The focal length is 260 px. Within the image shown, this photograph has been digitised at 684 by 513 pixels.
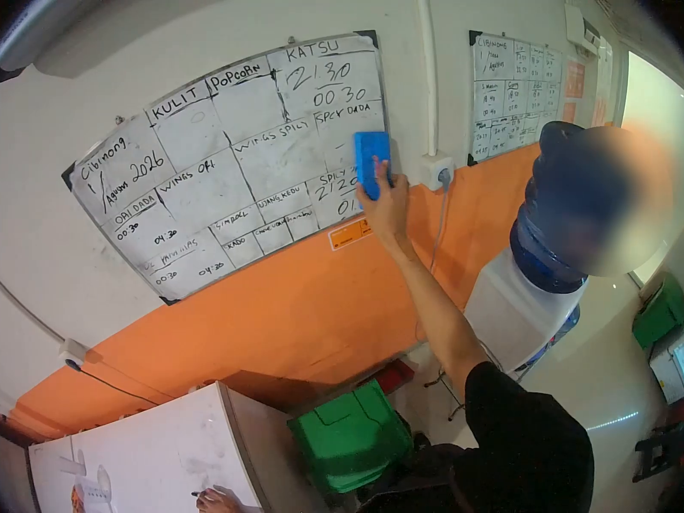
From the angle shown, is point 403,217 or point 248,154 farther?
point 403,217

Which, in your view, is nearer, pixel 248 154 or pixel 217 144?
pixel 217 144

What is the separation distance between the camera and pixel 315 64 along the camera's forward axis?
34.7 cm

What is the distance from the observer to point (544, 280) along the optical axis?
51.9cm

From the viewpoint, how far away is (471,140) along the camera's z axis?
0.601 meters

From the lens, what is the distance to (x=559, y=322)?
54.9 centimetres

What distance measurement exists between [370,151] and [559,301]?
0.630 m

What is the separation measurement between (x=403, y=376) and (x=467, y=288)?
1.964ft

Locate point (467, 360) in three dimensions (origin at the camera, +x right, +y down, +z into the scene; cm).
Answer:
(19.5, 15.9, 35.0)

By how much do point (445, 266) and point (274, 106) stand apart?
0.822m

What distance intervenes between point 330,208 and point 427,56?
1.306 ft

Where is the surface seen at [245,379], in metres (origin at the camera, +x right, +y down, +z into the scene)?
(-0.418, 0.533, 0.995)

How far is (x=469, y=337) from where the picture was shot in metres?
0.361

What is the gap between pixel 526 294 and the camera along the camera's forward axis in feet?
1.876

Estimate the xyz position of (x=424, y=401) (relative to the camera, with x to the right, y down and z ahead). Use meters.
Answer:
(0.470, 0.804, 1.252)

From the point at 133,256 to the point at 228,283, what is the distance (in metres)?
0.238

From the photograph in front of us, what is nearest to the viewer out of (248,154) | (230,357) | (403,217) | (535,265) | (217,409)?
(248,154)

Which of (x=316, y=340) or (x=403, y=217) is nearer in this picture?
(x=403, y=217)

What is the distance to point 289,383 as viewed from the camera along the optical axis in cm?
113.5

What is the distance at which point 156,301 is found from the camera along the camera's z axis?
19.36 inches

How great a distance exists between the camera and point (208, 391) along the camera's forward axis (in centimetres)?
68.0

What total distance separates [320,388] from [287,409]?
23.2cm

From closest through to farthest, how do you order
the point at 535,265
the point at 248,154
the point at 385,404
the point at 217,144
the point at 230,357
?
the point at 217,144 < the point at 248,154 < the point at 535,265 < the point at 230,357 < the point at 385,404
